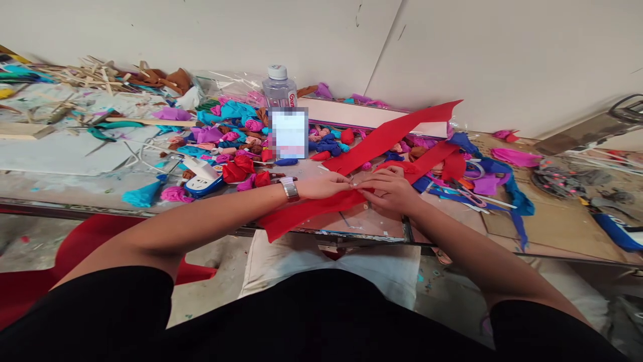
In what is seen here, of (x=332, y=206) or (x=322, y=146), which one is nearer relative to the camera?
(x=332, y=206)

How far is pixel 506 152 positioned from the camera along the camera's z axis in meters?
0.567

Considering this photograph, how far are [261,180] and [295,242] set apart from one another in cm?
30.8

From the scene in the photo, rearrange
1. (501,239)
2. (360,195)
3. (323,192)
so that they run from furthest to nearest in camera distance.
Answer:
(501,239)
(360,195)
(323,192)

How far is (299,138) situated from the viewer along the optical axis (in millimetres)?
399

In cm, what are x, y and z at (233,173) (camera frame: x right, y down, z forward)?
(-20.2, -2.6, 35.0)

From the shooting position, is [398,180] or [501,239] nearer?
[398,180]

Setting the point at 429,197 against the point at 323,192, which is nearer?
the point at 323,192

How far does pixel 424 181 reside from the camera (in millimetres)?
424

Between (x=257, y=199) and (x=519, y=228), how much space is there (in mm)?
616

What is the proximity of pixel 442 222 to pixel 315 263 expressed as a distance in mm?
382

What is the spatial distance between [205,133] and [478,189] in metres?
0.742

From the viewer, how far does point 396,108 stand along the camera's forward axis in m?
0.534

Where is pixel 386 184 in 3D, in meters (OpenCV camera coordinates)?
(0.113, 0.006, 0.287)

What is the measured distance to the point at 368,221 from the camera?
13.65 inches

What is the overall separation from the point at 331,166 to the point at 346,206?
17.2cm

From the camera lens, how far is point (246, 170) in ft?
1.209

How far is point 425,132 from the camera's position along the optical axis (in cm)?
50.7

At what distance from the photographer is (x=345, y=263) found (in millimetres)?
504

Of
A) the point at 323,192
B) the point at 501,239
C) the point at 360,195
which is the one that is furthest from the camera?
the point at 501,239

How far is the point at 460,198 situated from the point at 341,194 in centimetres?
34.5

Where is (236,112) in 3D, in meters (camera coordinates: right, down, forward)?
(-0.253, -0.266, 0.451)

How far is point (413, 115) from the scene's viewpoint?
1.498 feet
